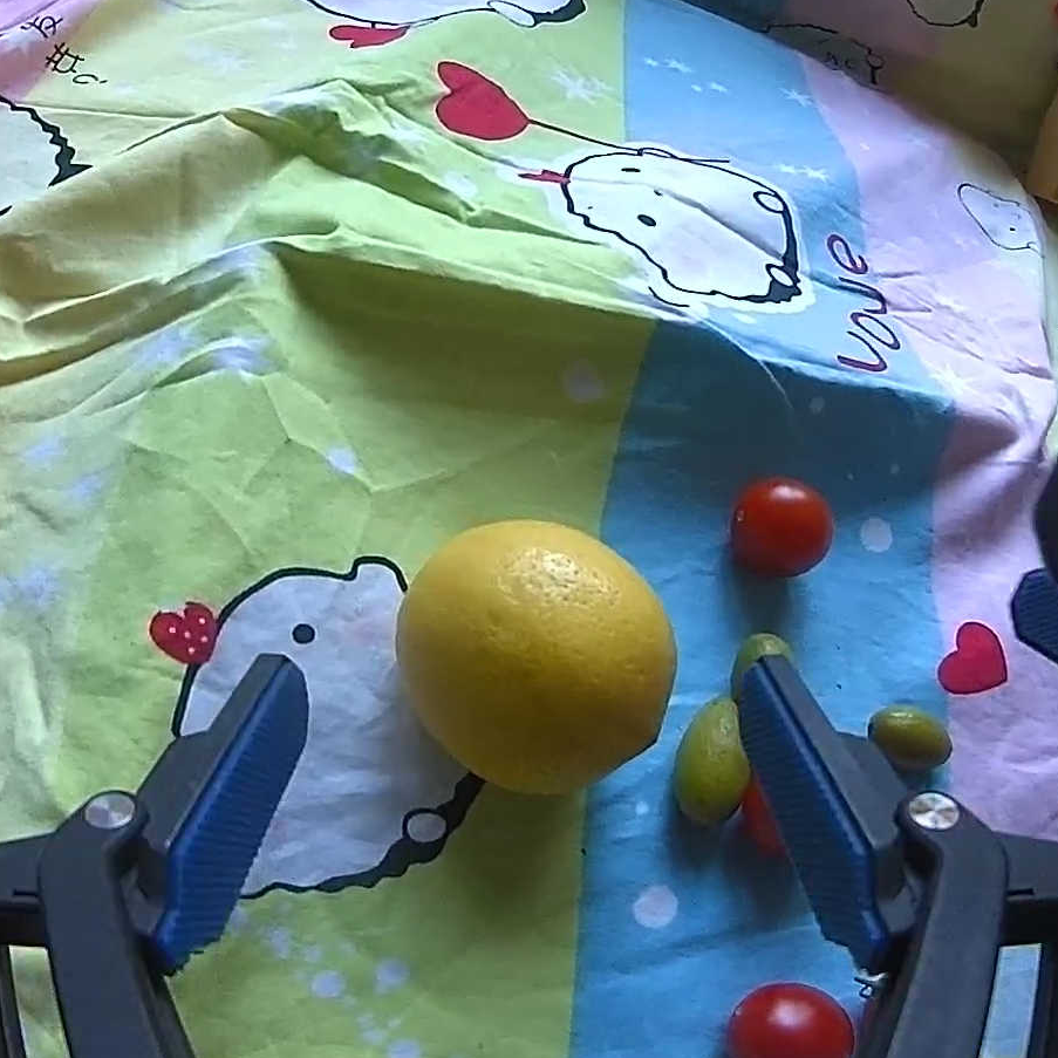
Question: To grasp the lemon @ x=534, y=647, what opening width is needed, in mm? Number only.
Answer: 50

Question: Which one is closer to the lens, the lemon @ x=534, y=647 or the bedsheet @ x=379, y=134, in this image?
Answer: lemon

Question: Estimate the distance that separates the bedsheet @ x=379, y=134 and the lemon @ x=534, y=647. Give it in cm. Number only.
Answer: 17.0

